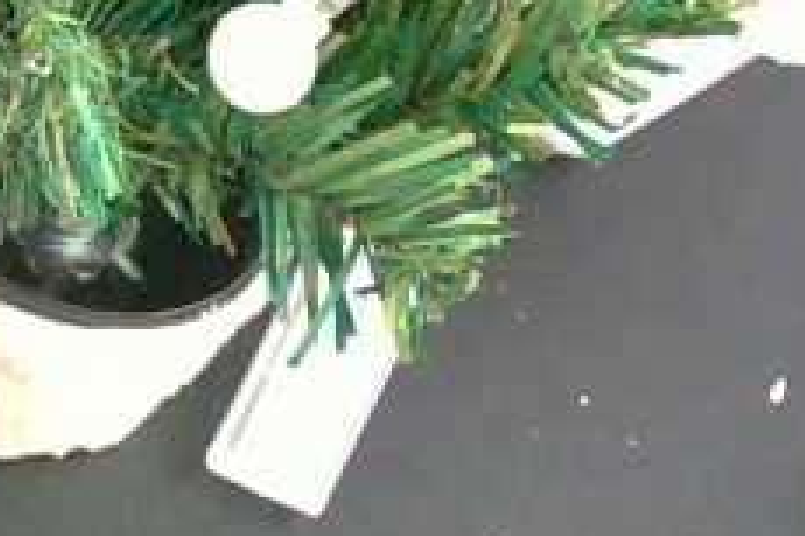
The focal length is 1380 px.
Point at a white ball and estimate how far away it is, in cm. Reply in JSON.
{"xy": [260, 40], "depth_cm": 19.3}
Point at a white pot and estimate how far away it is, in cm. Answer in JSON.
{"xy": [12, 373], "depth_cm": 30.4}
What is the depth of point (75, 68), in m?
0.176
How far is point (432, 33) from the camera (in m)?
0.209
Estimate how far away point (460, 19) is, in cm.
20.4
